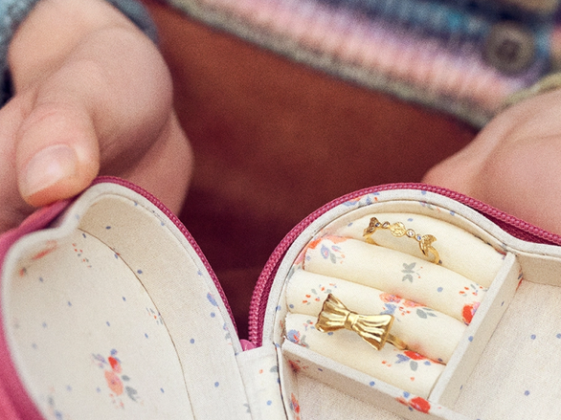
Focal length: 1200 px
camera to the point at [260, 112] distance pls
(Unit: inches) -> roughly 13.0 in
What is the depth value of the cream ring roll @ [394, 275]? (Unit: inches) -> roughly 10.7 in
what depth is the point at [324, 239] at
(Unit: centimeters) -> roughly 27.1 cm
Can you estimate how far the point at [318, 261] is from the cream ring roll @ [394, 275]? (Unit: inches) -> roughly 0.7 in
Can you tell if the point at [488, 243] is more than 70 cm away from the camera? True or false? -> false
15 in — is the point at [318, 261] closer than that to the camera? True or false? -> true
